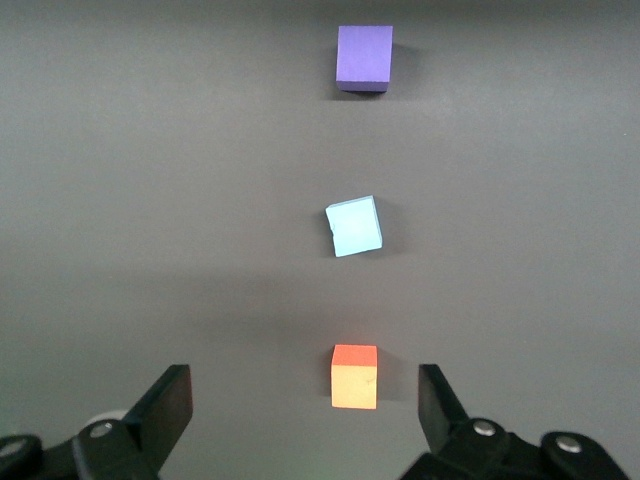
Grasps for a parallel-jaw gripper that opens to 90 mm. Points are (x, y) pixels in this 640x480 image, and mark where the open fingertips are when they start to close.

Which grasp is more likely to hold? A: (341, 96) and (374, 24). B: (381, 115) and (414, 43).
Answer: A

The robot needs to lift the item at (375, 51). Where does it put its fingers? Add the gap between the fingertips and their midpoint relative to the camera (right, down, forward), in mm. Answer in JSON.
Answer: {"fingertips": [[331, 61], [398, 62]], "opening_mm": 81, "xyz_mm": [50, -217, 465]}

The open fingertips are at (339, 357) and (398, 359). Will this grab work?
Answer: No

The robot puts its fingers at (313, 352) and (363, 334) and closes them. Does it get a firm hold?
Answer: No

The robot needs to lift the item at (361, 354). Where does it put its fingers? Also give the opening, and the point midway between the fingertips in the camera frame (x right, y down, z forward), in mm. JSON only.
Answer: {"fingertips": [[327, 373], [382, 377]], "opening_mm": 77, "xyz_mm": [46, 188, 544]}

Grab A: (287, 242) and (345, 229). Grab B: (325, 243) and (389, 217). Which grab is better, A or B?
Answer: B

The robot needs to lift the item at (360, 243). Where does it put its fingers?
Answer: [[326, 230], [386, 217]]

